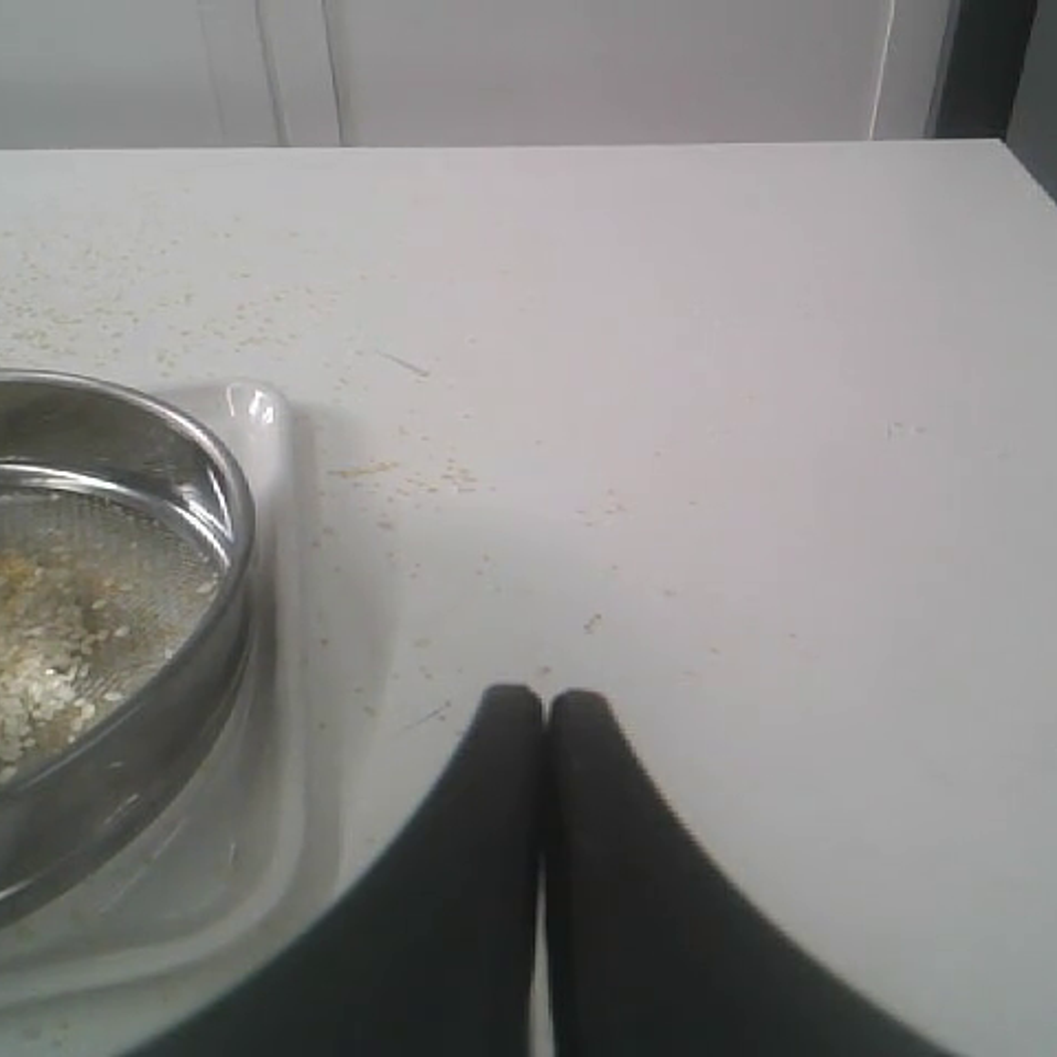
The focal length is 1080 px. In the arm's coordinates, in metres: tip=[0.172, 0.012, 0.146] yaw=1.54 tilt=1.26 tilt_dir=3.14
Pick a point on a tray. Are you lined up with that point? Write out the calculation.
Tray: pixel (274, 796)
Going straight down, the gripper lands: below the picture
Error right in the picture ≈ -0.086 m
Error up in the picture ≈ 0.112 m
Picture right, in the arm's axes = (cos(yaw), sin(yaw)) = (cos(1.54), sin(1.54)) = (0.031, 1.000)
Picture up, in the arm's axes = (-sin(yaw), cos(yaw)) = (-1.000, 0.031)
Move = error right · picture right + error up · picture up = -0.086 · (0.031, 1.000) + 0.112 · (-1.000, 0.031) = (-0.115, -0.083) m
Target = tip + move = (0.172, 0.012) + (-0.115, -0.083) = (0.057, -0.071) m
Length of the move = √((-0.115)² + (-0.083)²) = 0.142 m
Lined up (within 0.02 m)? 0.142 ≥ 0.02, so no
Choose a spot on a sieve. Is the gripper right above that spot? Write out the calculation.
Sieve: pixel (177, 729)
Going straight down, the gripper lands: below the picture
Error right in the picture ≈ -0.106 m
Error up in the picture ≈ 0.114 m
Picture right, in the arm's axes = (cos(yaw), sin(yaw)) = (cos(1.54), sin(1.54)) = (0.031, 1.000)
Picture up, in the arm's axes = (-sin(yaw), cos(yaw)) = (-1.000, 0.031)
Move = error right · picture right + error up · picture up = -0.106 · (0.031, 1.000) + 0.114 · (-1.000, 0.031) = (-0.117, -0.102) m
Target = tip + move = (0.172, 0.012) + (-0.117, -0.102) = (0.055, -0.090) m
Length of the move = √((-0.117)² + (-0.102)²) = 0.155 m
Lined up (within 0.02 m)? 0.155 ≥ 0.02, so no
